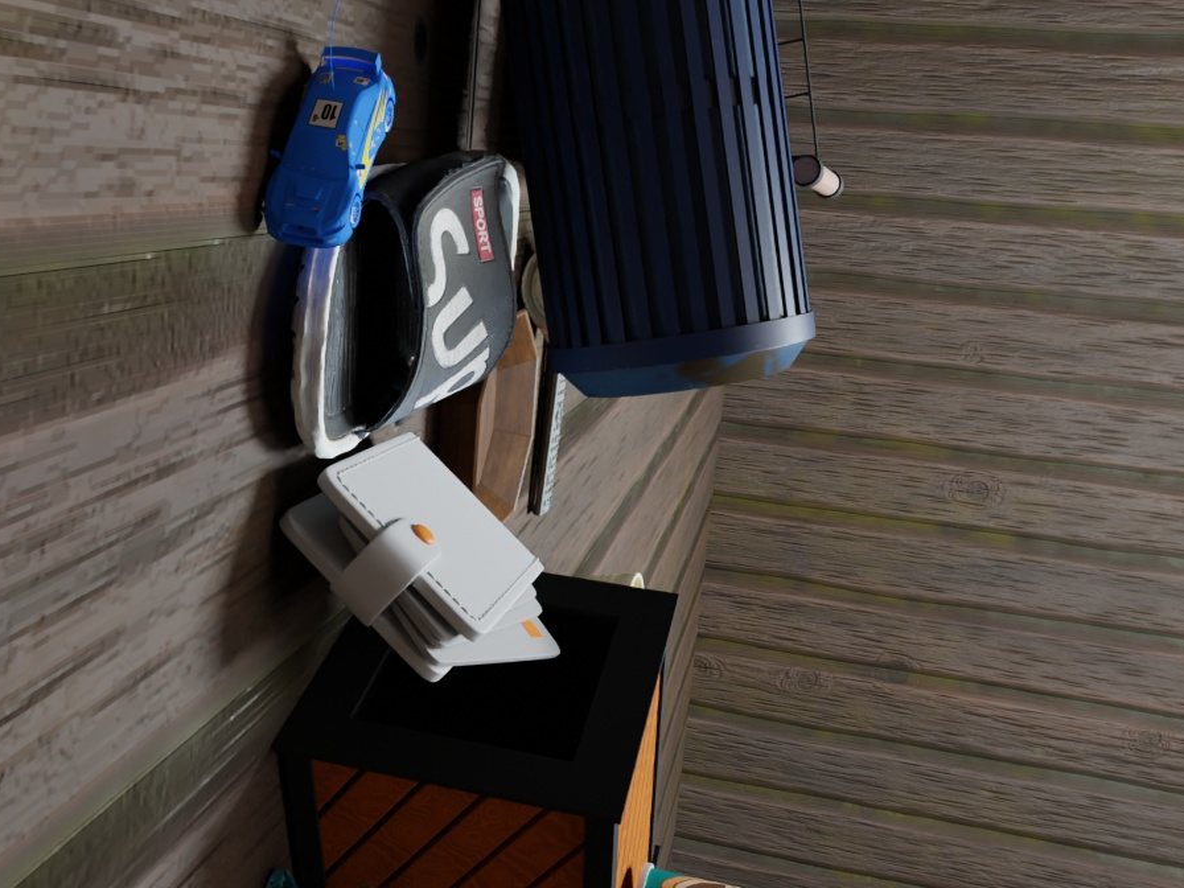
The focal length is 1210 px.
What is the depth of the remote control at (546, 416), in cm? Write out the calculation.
Edge pixels: (547, 342), (531, 515)
Actual span across the view: about 12.6 cm
Span in the image = sqrt((547 - 531)^2 + (515 - 342)^2) = 174 px
Depth = focal length * actual span / span in the image = 1210 * 12.6 / 174 = 87.6 cm
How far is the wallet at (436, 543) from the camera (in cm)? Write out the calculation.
Edge pixels: (350, 455), (551, 659)
Actual span across the view: about 11.6 cm
Span in the image = sqrt((551 - 350)^2 + (659 - 455)^2) = 286 px
Depth = focal length * actual span / span in the image = 1210 * 11.6 / 286 = 49.1 cm
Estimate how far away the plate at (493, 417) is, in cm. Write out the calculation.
Edge pixels: (518, 314), (518, 502)
Actual span across the view: about 10.7 cm
Span in the image = 502 - 314 = 188 px
Depth = focal length * actual span / span in the image = 1210 * 10.7 / 188 = 68.9 cm
